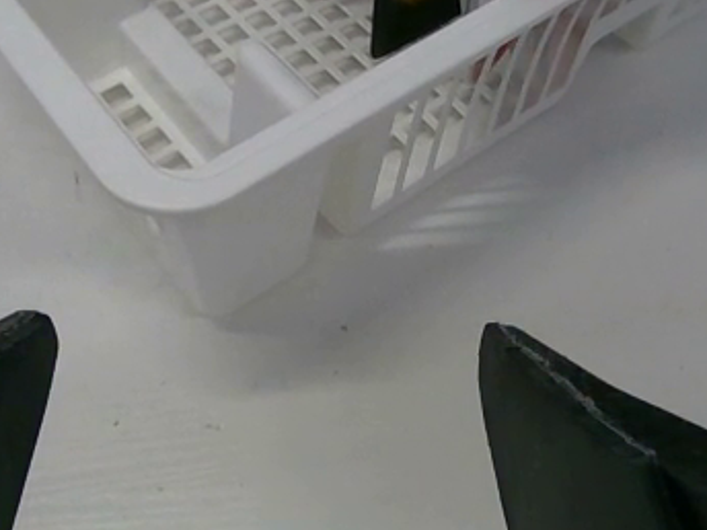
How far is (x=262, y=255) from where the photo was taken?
1.124 ft

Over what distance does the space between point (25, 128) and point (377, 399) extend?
24.3 cm

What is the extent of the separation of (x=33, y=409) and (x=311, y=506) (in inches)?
8.60

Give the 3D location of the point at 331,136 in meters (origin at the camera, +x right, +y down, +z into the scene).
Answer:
(-0.007, -0.042, 0.262)

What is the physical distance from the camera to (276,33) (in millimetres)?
470

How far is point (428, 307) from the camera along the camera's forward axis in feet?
1.296

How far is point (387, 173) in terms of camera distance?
40.3 cm

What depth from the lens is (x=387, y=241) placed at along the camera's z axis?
1.352ft

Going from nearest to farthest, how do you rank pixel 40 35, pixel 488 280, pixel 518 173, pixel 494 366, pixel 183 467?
pixel 494 366, pixel 40 35, pixel 183 467, pixel 488 280, pixel 518 173

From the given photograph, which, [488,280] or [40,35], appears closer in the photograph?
[40,35]

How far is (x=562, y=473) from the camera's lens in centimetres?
10.5

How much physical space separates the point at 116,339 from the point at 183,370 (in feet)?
0.119

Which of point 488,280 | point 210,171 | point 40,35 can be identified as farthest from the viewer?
point 488,280

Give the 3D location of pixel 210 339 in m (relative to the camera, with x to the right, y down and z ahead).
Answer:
(-0.067, 0.035, 0.376)

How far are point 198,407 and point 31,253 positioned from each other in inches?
4.68

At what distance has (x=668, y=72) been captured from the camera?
0.489 metres

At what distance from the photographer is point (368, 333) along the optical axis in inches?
15.14

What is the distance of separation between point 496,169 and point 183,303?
18.2cm

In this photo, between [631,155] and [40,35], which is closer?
[40,35]

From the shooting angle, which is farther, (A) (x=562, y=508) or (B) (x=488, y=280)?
(B) (x=488, y=280)

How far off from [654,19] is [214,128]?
256 millimetres

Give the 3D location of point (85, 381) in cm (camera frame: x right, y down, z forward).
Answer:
(-12.2, 5.3, 36.0)

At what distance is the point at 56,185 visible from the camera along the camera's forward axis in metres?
0.414
